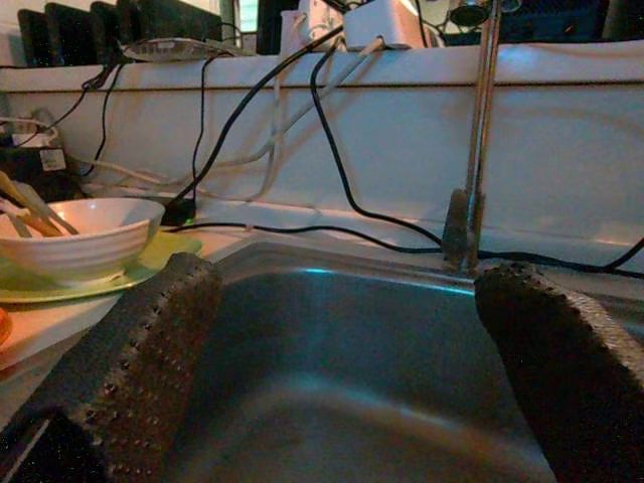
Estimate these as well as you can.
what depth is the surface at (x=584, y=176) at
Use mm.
around 418 mm
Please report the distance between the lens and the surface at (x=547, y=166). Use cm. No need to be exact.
around 43 cm
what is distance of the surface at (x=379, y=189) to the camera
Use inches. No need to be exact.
around 20 in
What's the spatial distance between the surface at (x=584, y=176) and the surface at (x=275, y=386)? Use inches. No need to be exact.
around 16 in
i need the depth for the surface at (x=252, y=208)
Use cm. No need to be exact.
around 59 cm
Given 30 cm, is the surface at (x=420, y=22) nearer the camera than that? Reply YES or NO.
NO
